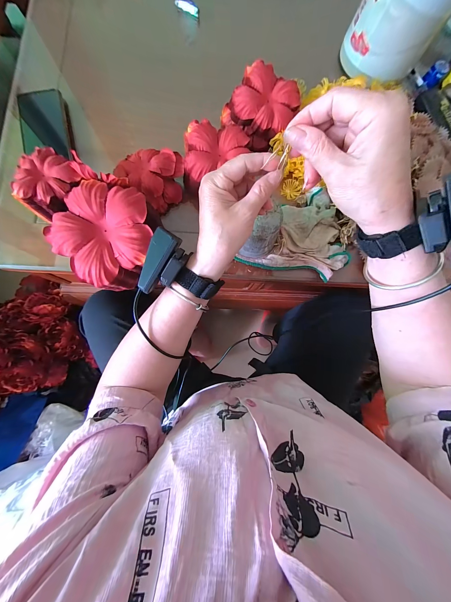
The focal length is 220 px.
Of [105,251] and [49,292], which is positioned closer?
[105,251]

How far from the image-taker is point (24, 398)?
0.71 metres

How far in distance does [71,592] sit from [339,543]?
16.0cm

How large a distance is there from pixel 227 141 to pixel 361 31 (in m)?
0.34

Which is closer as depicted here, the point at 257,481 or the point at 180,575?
the point at 180,575

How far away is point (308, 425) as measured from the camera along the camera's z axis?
0.22 m

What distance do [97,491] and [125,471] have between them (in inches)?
1.10

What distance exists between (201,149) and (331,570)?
0.47m

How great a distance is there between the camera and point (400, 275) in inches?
8.16

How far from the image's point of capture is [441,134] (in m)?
0.40

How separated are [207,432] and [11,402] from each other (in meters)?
0.86

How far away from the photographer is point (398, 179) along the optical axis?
0.16 meters

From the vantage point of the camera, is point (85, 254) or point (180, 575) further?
point (85, 254)

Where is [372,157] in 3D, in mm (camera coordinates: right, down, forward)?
(108, -106, 161)

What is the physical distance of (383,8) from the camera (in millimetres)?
364

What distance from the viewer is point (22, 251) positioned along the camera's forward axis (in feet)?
1.22

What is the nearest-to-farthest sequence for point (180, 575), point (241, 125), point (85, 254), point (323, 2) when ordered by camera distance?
point (180, 575) < point (85, 254) < point (241, 125) < point (323, 2)

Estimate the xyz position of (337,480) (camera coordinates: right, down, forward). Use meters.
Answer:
(0.086, 0.138, 0.167)

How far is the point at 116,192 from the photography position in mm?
281

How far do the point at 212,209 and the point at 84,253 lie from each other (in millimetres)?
178

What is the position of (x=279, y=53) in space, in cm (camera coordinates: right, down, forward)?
(17.9, -81.9, 72.4)

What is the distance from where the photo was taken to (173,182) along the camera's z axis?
0.38 m

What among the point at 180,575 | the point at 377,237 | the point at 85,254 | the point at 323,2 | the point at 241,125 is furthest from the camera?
the point at 323,2
